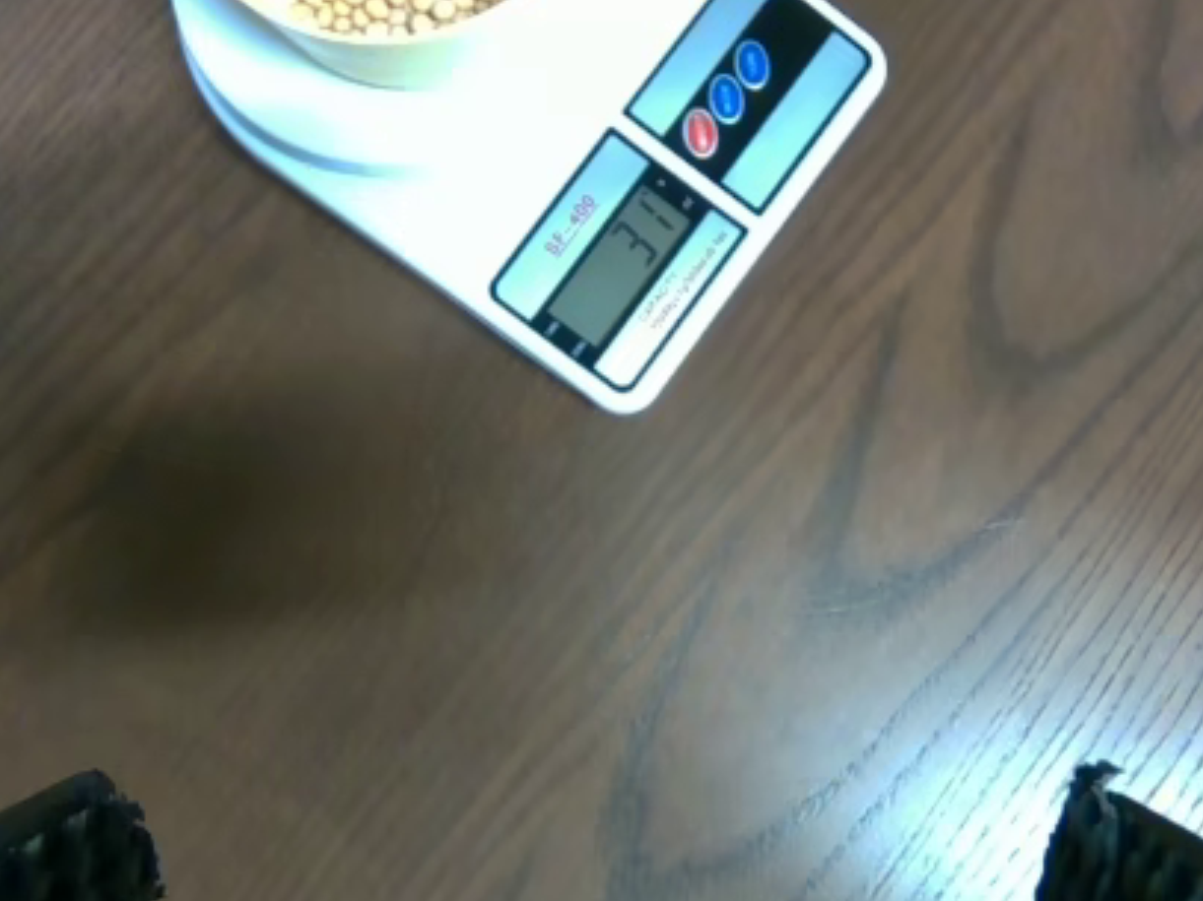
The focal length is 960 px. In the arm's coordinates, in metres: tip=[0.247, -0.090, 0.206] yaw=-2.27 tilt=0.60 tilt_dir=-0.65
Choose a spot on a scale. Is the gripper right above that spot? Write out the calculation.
Scale: at (577, 184)
Going straight down, the gripper lands at: (619, 704)
Error right in the image ≈ -0.014 m
Error up in the image ≈ 0.164 m
Image right, in the arm's axes = (cos(yaw), sin(yaw)) = (cos(-2.27), sin(-2.27)) = (-0.644, -0.765)
Image up, in the arm's axes = (-sin(yaw), cos(yaw)) = (0.765, -0.644)
Move = error right · image right + error up · image up = -0.014 · (-0.644, -0.765) + 0.164 · (0.765, -0.644) = (0.134, -0.095) m
New position = tip + move = (0.247, -0.090) + (0.134, -0.095) = (0.381, -0.185) m
Distance to move = √(0.134² + (-0.095)²) = 0.164 m
Lined up (within 0.02 m)? 0.164 ≥ 0.02, so no
